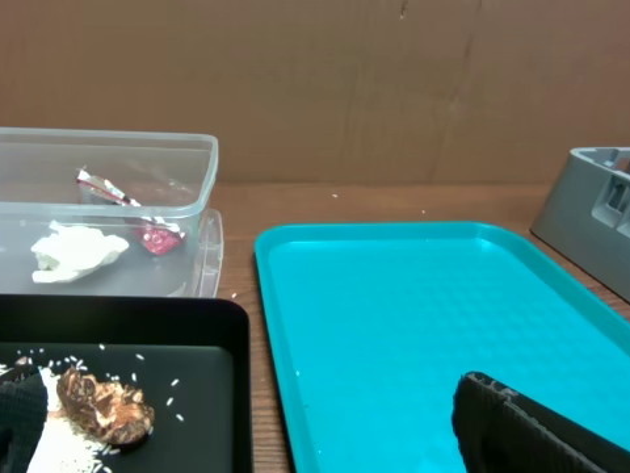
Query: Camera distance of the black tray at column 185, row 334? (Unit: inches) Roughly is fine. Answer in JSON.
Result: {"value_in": 13}
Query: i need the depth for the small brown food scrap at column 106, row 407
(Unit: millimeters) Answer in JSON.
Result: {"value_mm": 250}
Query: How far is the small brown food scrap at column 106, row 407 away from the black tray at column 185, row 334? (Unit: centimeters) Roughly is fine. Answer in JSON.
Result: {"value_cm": 9}
